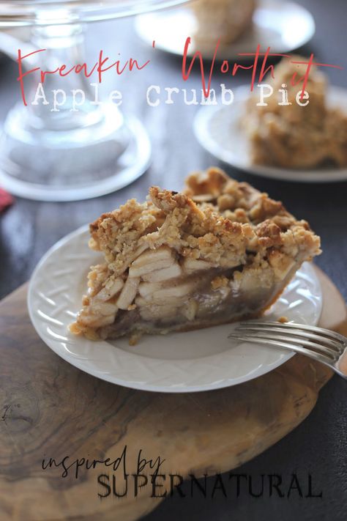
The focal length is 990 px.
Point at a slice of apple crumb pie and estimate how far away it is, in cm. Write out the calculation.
Location: (191, 260)
Endpoints: (83, 297), (305, 223)
Span in the image = √((305 - 83)² + (297 - 223)²) = 234 px
Actual span ≈ 13.1 cm
Depth = focal length × actual span / span in the image = 990 × 13.1 / 234 = 55.4 cm
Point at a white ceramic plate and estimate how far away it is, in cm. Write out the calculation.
Location: (153, 351)
Endpoints: (30, 309), (291, 355)
Span in the image = √((291 - 30)² + (355 - 309)²) = 265 px
Actual span ≈ 14.7 cm
Depth = focal length × actual span / span in the image = 990 × 14.7 / 265 = 54.9 cm
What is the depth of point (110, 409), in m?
0.53
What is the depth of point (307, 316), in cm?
56.2
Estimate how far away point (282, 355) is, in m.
0.53
